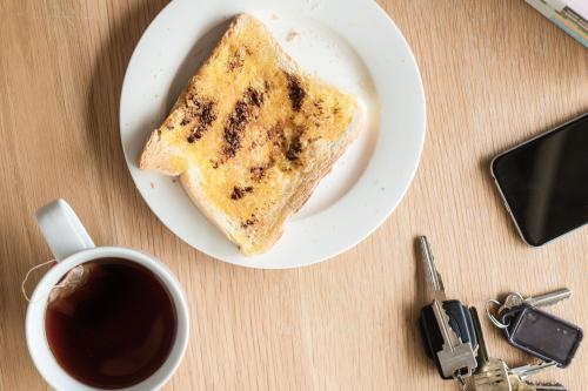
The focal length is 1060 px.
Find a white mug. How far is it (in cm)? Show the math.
Position in the image: (73, 256)
Edges: (38, 211), (155, 388)
Span in the image = sqrt((155 - 38)^2 + (388 - 211)^2) = 212 px
Actual span ≈ 13.3 cm
Depth = focal length * actual span / span in the image = 1060 * 13.3 / 212 = 66.5 cm
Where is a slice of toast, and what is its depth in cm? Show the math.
Position in the image: (253, 136)
Edges: (225, 233), (276, 45)
Span in the image = sqrt((276 - 225)^2 + (233 - 45)^2) = 195 px
Actual span ≈ 13.3 cm
Depth = focal length * actual span / span in the image = 1060 * 13.3 / 195 = 72.3 cm
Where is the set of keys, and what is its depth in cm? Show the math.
Position in the image: (469, 341)
Edges: (428, 304), (565, 390)
Span in the image = sqrt((565 - 428)^2 + (390 - 304)^2) = 162 px
Actual span ≈ 11.5 cm
Depth = focal length * actual span / span in the image = 1060 * 11.5 / 162 = 75.2 cm
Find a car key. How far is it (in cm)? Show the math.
Position in the image: (446, 325)
Edges: (421, 236), (462, 385)
Span in the image = sqrt((462 - 421)^2 + (385 - 236)^2) = 155 px
Actual span ≈ 11.0 cm
Depth = focal length * actual span / span in the image = 1060 * 11.0 / 155 = 75.2 cm
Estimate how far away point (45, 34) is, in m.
0.739
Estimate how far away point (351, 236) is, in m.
0.733
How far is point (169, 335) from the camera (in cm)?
69.7
